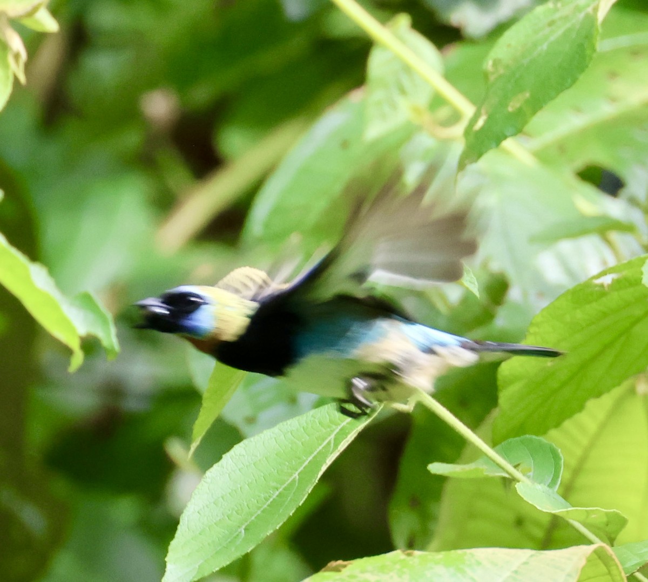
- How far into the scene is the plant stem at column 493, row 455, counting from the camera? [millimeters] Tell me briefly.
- I'd say 345 mm.
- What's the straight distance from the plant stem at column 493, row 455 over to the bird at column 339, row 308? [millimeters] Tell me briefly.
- approx 65 mm
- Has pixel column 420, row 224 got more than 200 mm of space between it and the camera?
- yes
